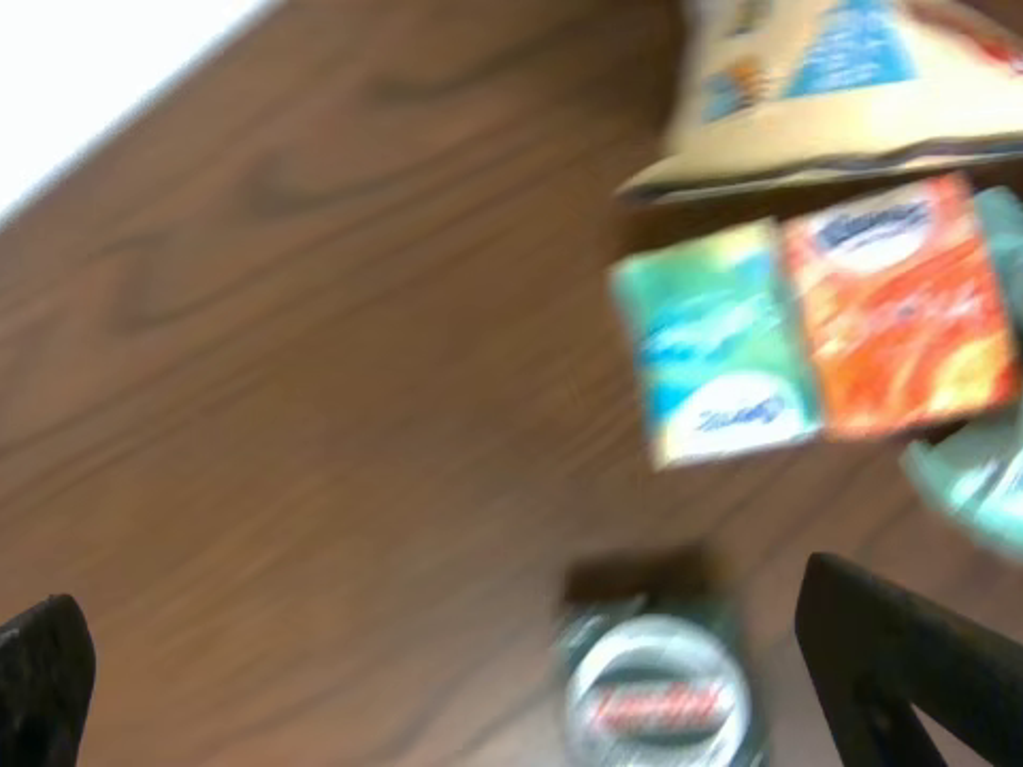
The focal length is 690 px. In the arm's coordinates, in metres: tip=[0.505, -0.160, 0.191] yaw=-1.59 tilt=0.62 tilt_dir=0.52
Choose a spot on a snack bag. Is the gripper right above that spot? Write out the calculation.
Snack bag: pixel (889, 269)
Spot straight below the gripper: (589, 510)
Gap right in the picture ≈ 0.098 m
Gap up in the picture ≈ 0.082 m
Picture right, in the arm's axes = (cos(yaw), sin(yaw)) = (cos(-1.59), sin(-1.59)) = (-0.019, -1.000)
Picture up, in the arm's axes = (-sin(yaw), cos(yaw)) = (1.000, -0.019)
Move = gap right × picture right + gap up × picture up = 0.098 × (-0.019, -1.000) + 0.082 × (1.000, -0.019) = (0.080, -0.100) m
New position = tip + move = (0.505, -0.160) + (0.080, -0.100) = (0.585, -0.260) m
Length of the move = √(0.080² + (-0.100)²) = 0.128 m
Lined up (within 0.02 m)? 0.128 ≥ 0.02, so no
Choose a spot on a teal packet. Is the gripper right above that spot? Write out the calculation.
Teal packet: pixel (1013, 476)
Spot straight below the gripper: (589, 510)
Gap right in the picture ≈ 0.127 m
Gap up in the picture ≈ 0.017 m
Picture right, in the arm's axes = (cos(yaw), sin(yaw)) = (cos(-1.59), sin(-1.59)) = (-0.019, -1.000)
Picture up, in the arm's axes = (-sin(yaw), cos(yaw)) = (1.000, -0.019)
Move = gap right × picture right + gap up × picture up = 0.127 × (-0.019, -1.000) + 0.017 × (1.000, -0.019) = (0.015, -0.127) m
New position = tip + move = (0.505, -0.160) + (0.015, -0.127) = (0.520, -0.287) m
Length of the move = √(0.015² + (-0.127)²) = 0.128 m
Lined up (within 0.02 m)? 0.128 ≥ 0.02, so no
